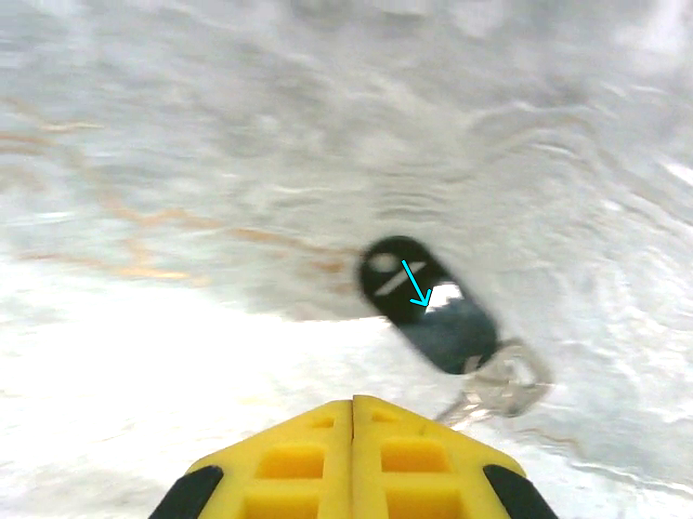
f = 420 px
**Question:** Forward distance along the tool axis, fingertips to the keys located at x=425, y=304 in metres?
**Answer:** roughly 0.032 meters

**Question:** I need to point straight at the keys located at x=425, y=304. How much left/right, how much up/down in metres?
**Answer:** right 0.021 meters, up 0.010 meters

